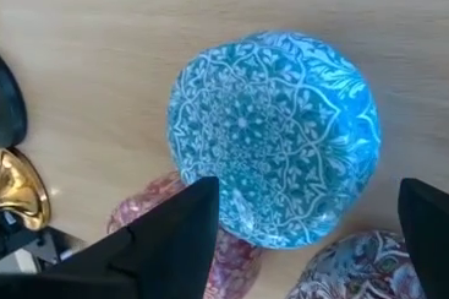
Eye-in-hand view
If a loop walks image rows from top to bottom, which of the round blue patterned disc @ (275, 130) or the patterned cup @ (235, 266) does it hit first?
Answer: The round blue patterned disc
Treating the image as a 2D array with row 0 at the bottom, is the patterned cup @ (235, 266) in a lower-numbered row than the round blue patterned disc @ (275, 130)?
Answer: Yes
